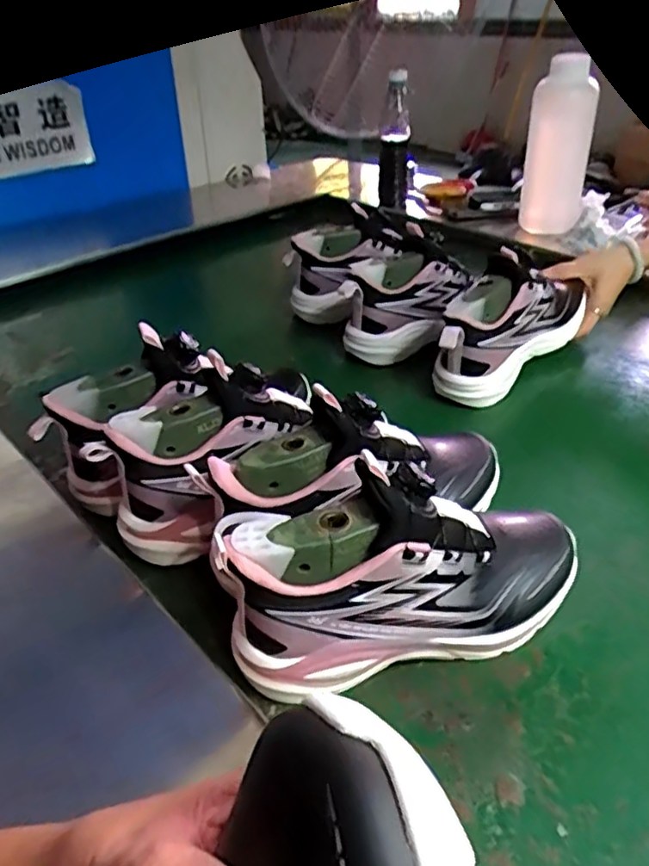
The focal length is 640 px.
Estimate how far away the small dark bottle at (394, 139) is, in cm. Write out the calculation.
Opposite edges: (398, 68), (393, 210)
Real size ≈ 25.4 cm
Apparent size = sqrt((398 - 393)^2 + (210 - 68)^2) = 142 px
Distance from the camera = focal length * real size / apparent size = 640 * 25.4 / 142 = 114.5 cm
